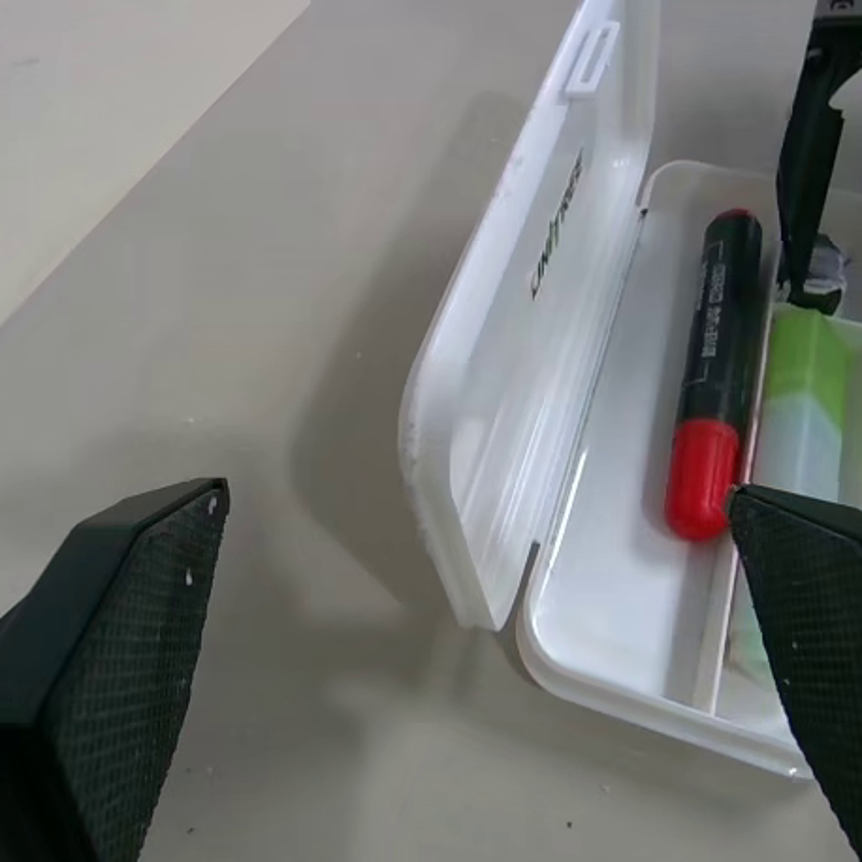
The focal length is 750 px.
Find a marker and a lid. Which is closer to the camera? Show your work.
Marker: pixel (725, 330), depth ≈ 22.1 cm
Lid: pixel (537, 371), depth ≈ 17.5 cm
Comparison: 17.5 < 22.1
Answer: lid
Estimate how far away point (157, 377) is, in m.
0.252
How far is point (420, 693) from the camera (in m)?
0.190
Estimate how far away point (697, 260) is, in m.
0.262
